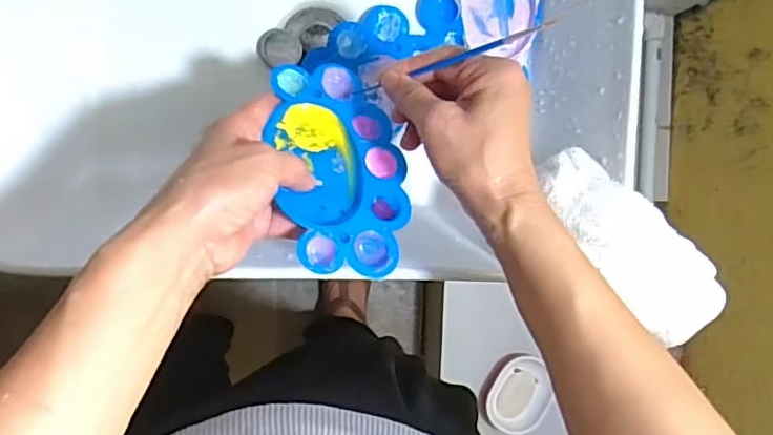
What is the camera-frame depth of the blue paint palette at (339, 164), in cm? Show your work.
Edge pixels: (325, 64), (365, 277)
Actual size across the line of sight ≈ 14.4 cm
Size in the image = √((365 - 325)² + (277 - 64)²) = 217 px
Focal length ≈ 650 px
Distance = focal length × actual size / size in the image = 650 × 14.4 / 217 = 43.1 cm
